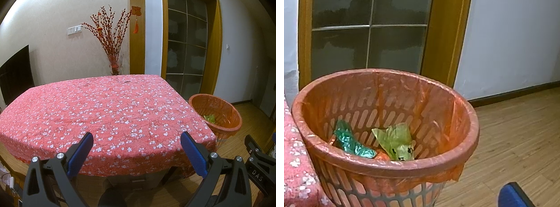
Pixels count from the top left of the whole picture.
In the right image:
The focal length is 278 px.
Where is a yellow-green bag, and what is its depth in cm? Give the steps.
Location: (396, 141)
Opposite edges: (380, 147), (413, 140)
Apparent size = sqrt((413 - 380)^2 + (147 - 140)^2) = 34 px
Physical size: about 6.3 cm
Depth = focal length * physical size / apparent size = 278 * 6.3 / 34 = 51.5 cm
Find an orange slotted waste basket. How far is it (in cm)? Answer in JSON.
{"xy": [385, 197], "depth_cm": 33.3}
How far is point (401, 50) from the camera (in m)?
2.020
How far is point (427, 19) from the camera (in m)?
2.019
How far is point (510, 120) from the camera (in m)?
2.235
